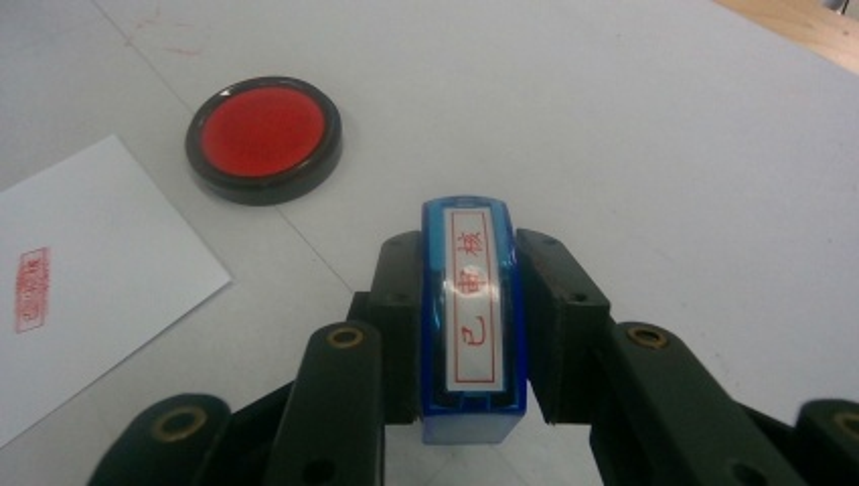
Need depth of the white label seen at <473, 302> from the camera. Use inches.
3.4 inches

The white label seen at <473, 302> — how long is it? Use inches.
1.5 inches

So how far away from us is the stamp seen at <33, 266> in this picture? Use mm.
176 millimetres

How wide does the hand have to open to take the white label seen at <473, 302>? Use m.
0.010 metres

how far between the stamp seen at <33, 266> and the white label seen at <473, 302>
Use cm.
19.0 centimetres

